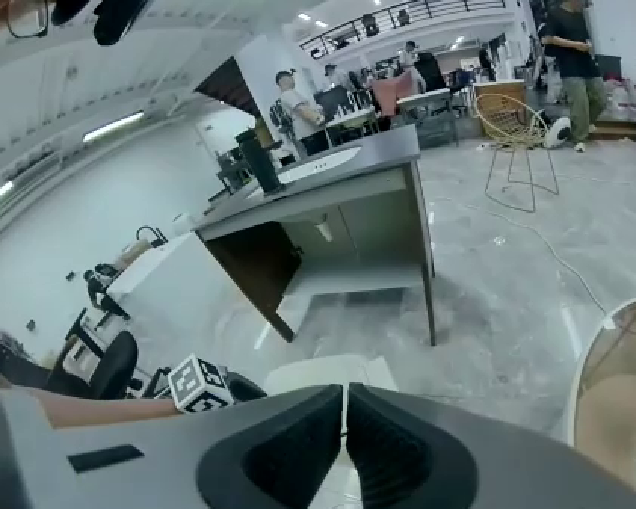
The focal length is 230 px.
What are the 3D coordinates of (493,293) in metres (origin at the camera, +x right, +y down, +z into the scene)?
(0.807, 0.174, 0.851)

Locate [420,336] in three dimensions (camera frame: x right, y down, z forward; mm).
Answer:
(441, 354, 877)

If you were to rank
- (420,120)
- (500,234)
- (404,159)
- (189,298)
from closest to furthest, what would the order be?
(404,159) < (500,234) < (189,298) < (420,120)

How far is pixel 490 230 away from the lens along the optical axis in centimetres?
116.8

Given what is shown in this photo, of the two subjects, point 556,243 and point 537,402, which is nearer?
point 537,402

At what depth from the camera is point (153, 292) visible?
1584 millimetres

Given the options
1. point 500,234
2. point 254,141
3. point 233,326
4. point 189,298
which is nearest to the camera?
point 254,141

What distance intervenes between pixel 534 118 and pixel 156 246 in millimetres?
4543

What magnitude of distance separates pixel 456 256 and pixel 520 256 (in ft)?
1.159

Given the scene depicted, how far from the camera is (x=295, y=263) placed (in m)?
1.345

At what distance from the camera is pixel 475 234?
3.921 feet

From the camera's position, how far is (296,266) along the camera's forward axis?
134.9 centimetres

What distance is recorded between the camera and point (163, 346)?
1.794m

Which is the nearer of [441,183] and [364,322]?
[364,322]

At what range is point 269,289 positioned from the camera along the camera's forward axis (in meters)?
1.124

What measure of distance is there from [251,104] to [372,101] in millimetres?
2855

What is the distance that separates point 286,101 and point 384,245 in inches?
103.44

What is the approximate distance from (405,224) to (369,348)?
1.971 feet

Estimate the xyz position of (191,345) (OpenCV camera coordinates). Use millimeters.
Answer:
(-1004, 682, 1604)

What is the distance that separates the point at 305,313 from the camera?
4.351 ft

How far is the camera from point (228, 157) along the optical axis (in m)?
4.494

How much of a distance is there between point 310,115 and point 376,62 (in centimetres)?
487.8

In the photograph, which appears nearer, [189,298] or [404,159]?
[404,159]
